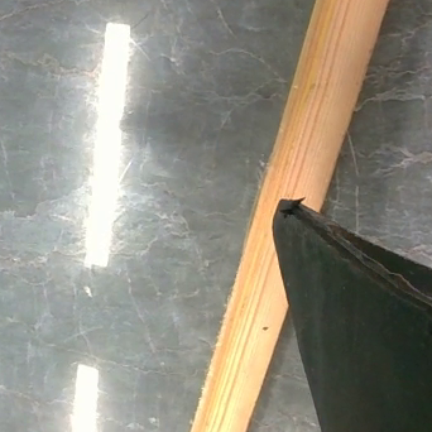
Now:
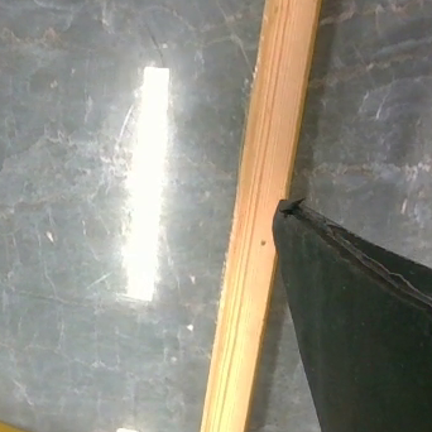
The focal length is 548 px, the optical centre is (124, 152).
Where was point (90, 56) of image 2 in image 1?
[152, 98]
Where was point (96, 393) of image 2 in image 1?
out of view
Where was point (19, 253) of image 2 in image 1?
[50, 304]
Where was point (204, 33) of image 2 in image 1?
[295, 86]
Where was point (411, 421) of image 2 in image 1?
on the gripper
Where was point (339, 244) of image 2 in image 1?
on the gripper
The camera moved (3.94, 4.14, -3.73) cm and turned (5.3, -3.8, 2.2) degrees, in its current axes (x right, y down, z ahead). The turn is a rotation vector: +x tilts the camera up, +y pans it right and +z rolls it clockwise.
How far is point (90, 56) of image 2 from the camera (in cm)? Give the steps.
In image 1: (152, 98)
Lens distortion: small
Corrected for the turn = (152, 98) rotated by (-5.3, 3.8, -2.2) degrees = (187, 147)
Shift in x = 187 - 90 = 97 px
Pixels from centre = 187 - 124 = 63 px
Depth = (focal length * move right - pixels from centre * move ahead) / shift = (548 * 3.94 - 63 * (-3.73)) / 97 = (2159.12 - (-234.99)) / 97 = 2394.11 / 97 = 24.7 cm
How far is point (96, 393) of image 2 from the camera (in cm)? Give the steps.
In image 1: out of view, so can't triangulate
Estimated depth ≈ 27.7 cm
